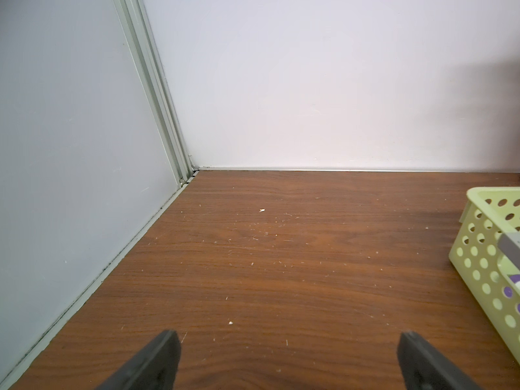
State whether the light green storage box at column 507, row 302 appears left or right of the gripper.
right

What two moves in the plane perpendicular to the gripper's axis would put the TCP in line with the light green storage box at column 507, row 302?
174 millimeters to the right; 54 millimeters down

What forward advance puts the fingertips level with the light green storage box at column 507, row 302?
61 millimeters

